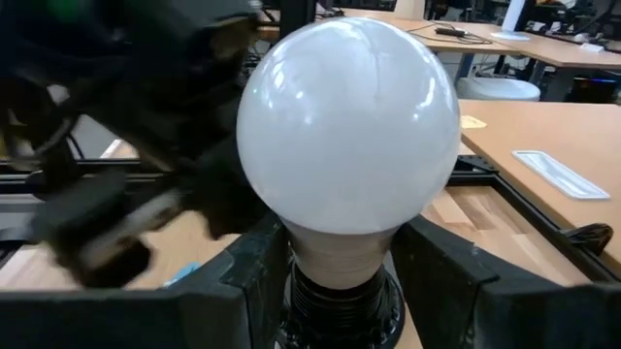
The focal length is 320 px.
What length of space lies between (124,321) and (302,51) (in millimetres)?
56

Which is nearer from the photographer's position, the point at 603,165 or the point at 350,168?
the point at 350,168

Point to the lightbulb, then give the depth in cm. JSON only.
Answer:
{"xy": [348, 127], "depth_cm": 6.3}

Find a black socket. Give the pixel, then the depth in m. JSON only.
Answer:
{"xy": [335, 301], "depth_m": 0.105}

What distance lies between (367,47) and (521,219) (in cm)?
53.6

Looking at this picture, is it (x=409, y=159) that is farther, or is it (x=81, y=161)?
(x=81, y=161)

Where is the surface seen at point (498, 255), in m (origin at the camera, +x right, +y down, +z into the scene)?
(0.253, 0.110, 0.419)

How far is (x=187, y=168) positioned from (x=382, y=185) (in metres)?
0.104

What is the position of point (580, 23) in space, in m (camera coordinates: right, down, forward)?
(2.269, -1.254, 2.610)

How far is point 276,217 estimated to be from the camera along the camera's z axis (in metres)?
0.095

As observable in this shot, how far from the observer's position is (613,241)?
0.462 metres

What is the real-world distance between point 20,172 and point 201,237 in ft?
1.039

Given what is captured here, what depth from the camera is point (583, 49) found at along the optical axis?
203.2 cm

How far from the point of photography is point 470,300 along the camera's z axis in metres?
0.062

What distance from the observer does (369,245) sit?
0.271 ft

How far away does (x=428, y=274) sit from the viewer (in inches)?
3.08

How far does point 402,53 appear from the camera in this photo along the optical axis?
0.066m

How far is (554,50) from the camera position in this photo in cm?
192.8
